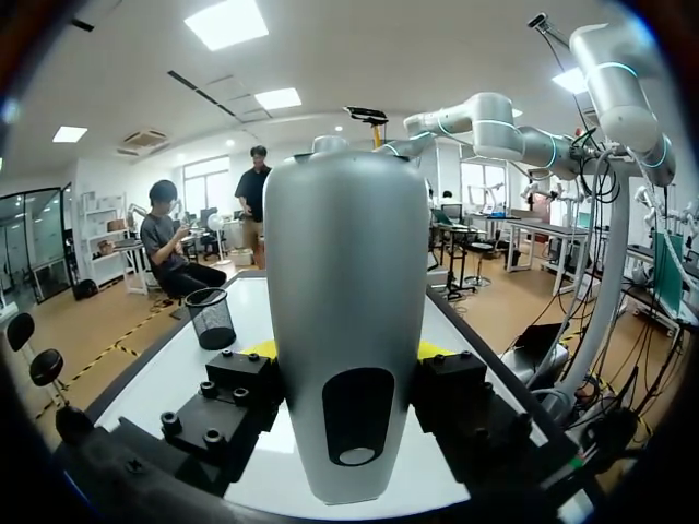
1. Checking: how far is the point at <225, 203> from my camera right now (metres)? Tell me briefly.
Estimated at 5.17 m.
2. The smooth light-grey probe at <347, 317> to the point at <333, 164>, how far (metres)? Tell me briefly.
Just about 0.04 m.
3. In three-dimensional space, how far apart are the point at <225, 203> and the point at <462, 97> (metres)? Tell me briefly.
roughly 5.61 m
